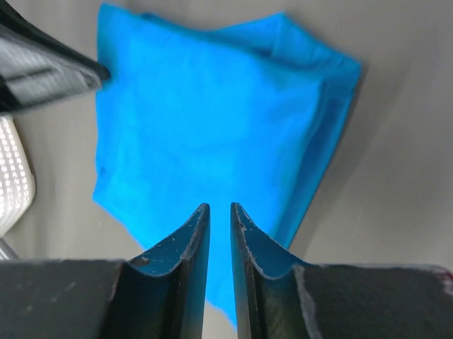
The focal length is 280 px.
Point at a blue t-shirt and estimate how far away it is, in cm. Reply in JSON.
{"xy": [212, 119], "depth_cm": 20.6}
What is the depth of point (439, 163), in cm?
14.9
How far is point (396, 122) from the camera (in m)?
0.157
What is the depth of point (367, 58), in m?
0.161
